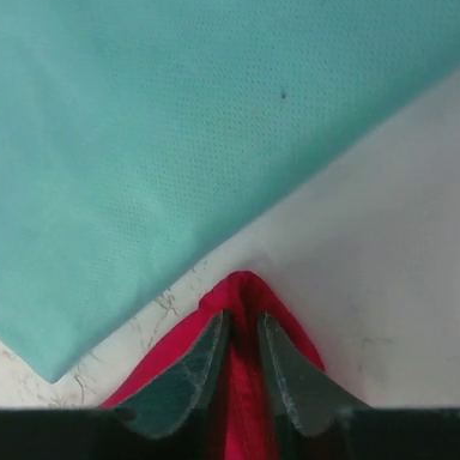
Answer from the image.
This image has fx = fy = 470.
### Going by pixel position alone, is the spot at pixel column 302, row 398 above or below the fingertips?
Below.

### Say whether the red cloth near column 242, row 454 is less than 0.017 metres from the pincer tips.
No.

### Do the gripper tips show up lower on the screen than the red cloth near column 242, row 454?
No.

